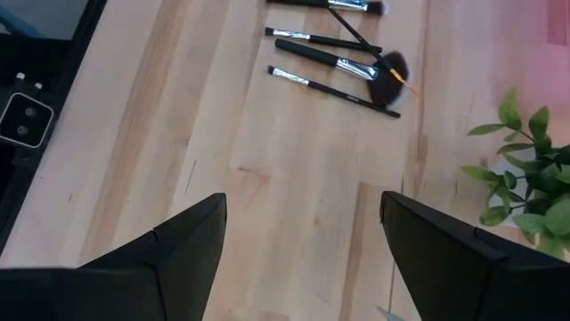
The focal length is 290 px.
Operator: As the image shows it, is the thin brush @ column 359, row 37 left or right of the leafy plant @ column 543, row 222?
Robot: left
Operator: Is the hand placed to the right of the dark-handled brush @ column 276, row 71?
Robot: yes
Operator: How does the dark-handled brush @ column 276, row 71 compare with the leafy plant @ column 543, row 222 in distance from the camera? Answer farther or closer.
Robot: farther
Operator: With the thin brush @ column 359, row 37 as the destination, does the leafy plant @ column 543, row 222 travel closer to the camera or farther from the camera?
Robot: farther
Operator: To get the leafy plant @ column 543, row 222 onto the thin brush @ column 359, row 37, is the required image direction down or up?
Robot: up
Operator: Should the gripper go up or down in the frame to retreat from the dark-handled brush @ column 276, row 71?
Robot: down
